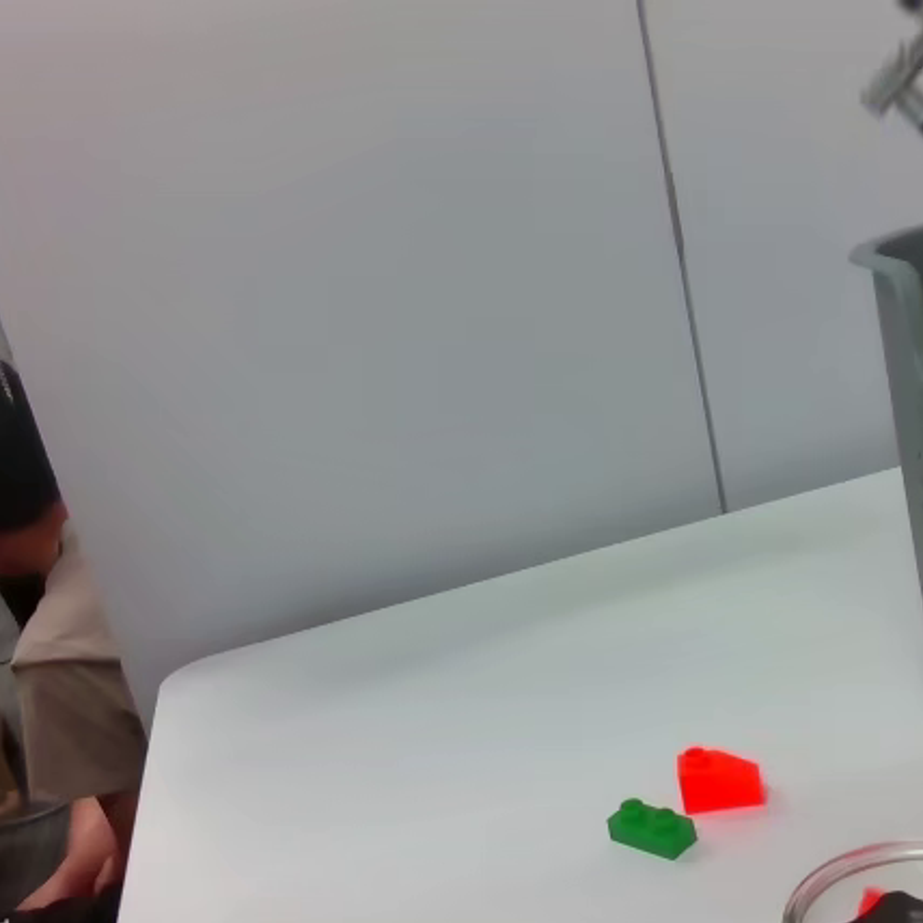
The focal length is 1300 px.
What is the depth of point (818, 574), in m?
0.718
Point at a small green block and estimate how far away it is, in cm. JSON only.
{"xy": [648, 829], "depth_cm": 50.8}
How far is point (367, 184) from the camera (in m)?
0.761
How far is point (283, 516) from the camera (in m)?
0.807
